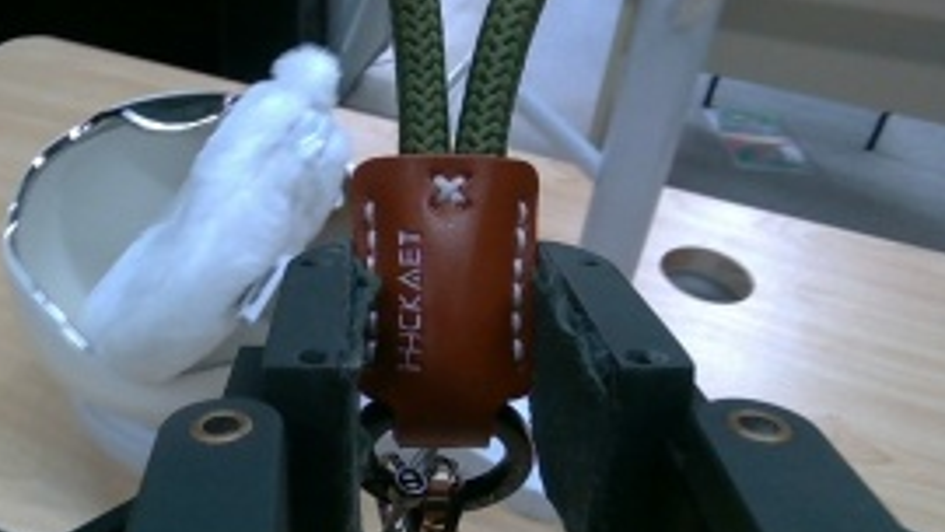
Operator: After mirroring the image horizontally, which of the two has the smaller x coordinate, the orange tag at column 442, row 208 or the white plush toy at column 257, row 194?
[A] the white plush toy
[B] the orange tag
Robot: B
Operator: If the camera's view of one object were obstructed by the other after lining them up, which would be doing the obstructing, the orange tag at column 442, row 208 or the white plush toy at column 257, row 194?
[A] the white plush toy
[B] the orange tag
Robot: B
Operator: Which way must the camera pan, left or right, for the white post at column 617, row 208 to arrive at the middle of the frame?
[A] right
[B] left
Robot: A
Operator: Which side of the white post at column 617, row 208 would you tap to send it toward the middle of the picture, left or right?
[A] left
[B] right
Robot: B
Operator: If you guide a person sharing the camera's view toward the white plush toy at column 257, row 194 by clock directions, with 12 straight ahead, is it closer to 9 o'clock or 3 o'clock?
[A] 3 o'clock
[B] 9 o'clock
Robot: B
